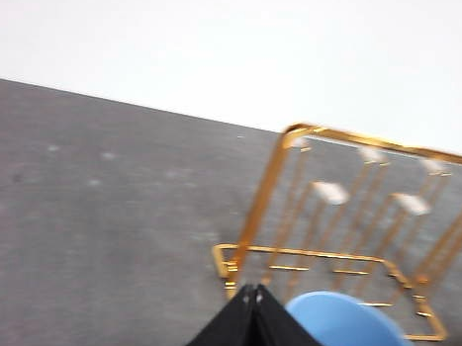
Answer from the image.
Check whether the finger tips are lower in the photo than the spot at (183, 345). No.
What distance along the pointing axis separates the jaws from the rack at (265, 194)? I'd say 0.252 meters.
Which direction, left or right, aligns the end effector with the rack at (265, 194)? I'm going with right.
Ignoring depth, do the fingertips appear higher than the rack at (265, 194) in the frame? No.
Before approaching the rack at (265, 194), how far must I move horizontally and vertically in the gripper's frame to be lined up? The gripper should go 0.011 meters right and 0.052 meters down.
